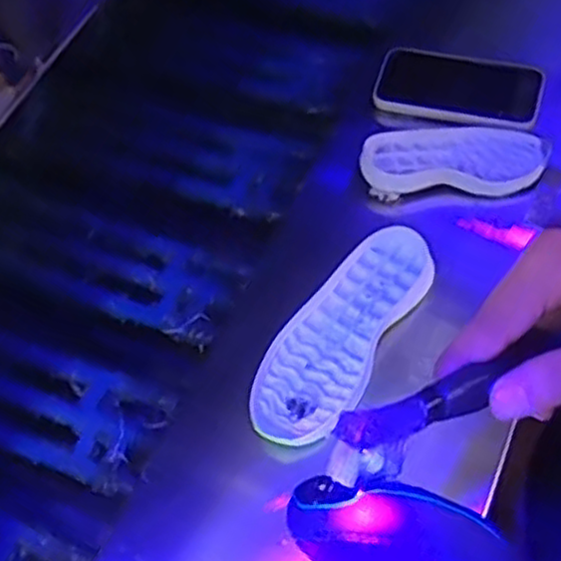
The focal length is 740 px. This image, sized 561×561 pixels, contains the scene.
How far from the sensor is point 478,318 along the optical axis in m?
0.316

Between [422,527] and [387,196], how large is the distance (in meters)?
0.424

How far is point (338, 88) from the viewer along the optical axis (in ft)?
2.614

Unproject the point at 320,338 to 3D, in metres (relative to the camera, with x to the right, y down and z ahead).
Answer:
(0.032, 0.046, 0.580)

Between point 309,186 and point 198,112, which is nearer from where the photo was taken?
point 309,186

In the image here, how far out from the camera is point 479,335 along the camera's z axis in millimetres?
311

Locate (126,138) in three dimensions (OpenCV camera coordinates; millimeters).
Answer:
(-160, -147, 803)

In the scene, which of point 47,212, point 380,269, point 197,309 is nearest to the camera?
point 380,269

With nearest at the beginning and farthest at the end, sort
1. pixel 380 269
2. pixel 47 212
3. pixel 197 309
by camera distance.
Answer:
pixel 380 269 < pixel 197 309 < pixel 47 212

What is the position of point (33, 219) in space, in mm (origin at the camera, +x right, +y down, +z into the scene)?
(-248, -60, 777)

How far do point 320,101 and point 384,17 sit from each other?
0.229 meters

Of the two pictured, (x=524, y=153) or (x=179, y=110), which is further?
(x=179, y=110)

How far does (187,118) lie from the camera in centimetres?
81.8

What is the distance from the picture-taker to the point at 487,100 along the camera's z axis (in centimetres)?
73.7

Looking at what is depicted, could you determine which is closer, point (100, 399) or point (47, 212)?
point (100, 399)

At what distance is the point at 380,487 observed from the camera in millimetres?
262

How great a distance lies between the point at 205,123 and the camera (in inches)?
31.93

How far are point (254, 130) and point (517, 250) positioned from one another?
0.315 m

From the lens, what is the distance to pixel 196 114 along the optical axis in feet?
2.688

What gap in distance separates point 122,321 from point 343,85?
1.122ft

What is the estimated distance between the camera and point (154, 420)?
0.623 metres

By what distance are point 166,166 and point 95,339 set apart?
0.202 metres

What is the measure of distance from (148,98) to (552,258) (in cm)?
61.4
